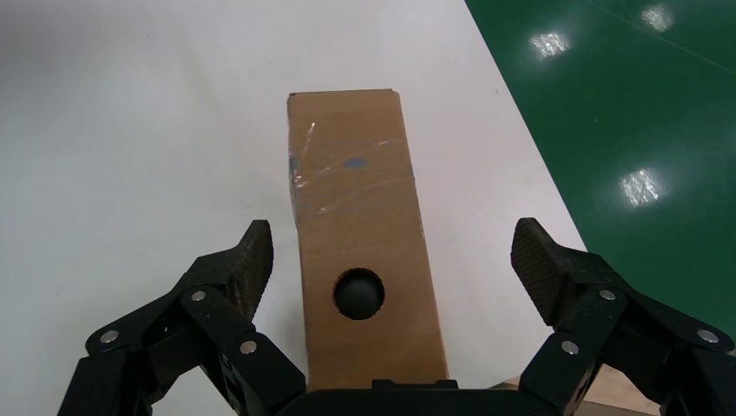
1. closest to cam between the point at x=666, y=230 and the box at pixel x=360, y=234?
box at pixel x=360, y=234
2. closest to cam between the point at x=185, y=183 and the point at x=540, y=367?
point at x=540, y=367
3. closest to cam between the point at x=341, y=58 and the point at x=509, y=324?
point at x=509, y=324
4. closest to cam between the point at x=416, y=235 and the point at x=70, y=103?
point at x=416, y=235
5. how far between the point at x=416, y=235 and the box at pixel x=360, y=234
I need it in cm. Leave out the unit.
2
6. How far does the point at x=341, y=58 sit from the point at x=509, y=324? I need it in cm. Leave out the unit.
32
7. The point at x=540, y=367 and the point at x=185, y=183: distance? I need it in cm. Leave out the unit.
36
